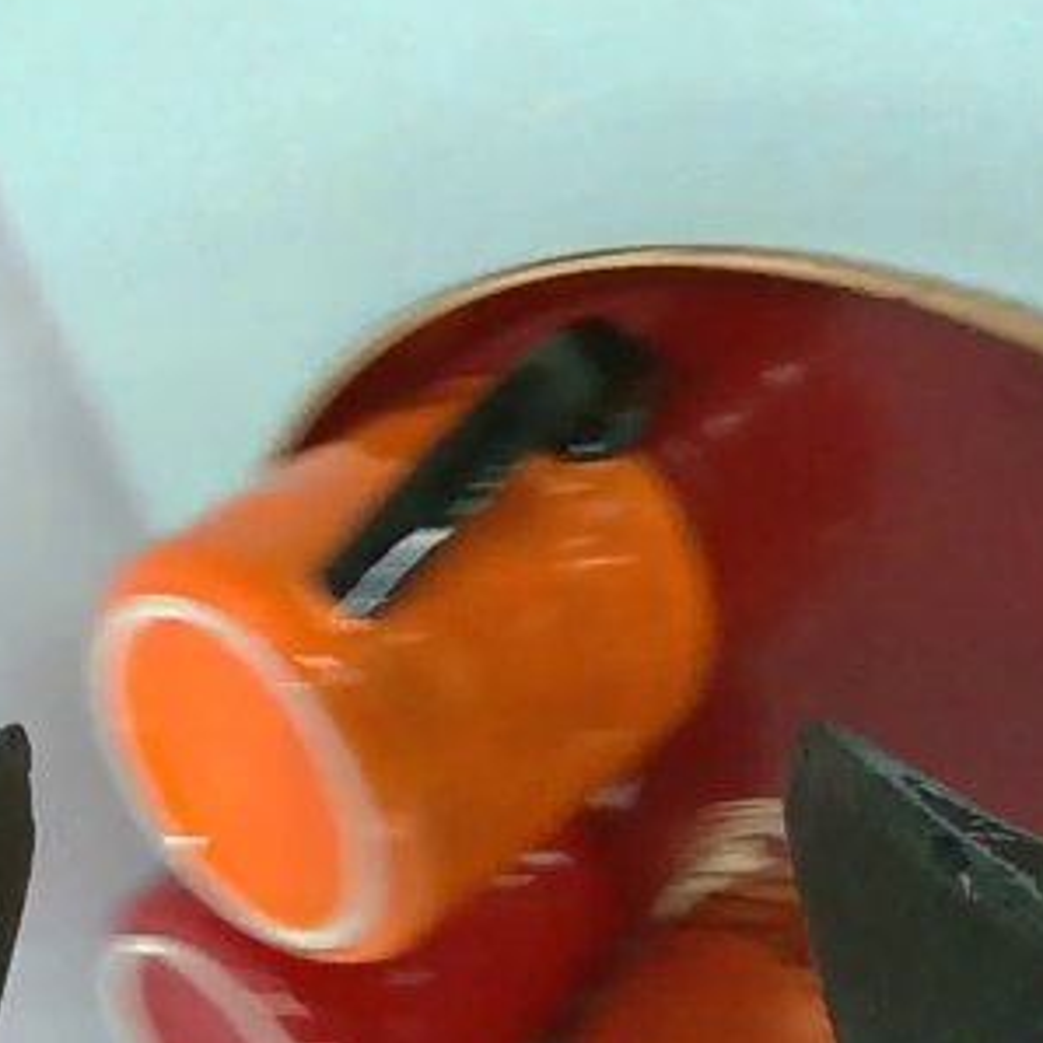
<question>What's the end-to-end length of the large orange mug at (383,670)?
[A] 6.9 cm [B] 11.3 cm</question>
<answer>B</answer>
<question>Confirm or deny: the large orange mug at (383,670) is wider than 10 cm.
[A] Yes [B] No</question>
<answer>B</answer>
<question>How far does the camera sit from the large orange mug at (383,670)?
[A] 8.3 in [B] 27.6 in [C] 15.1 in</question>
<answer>A</answer>
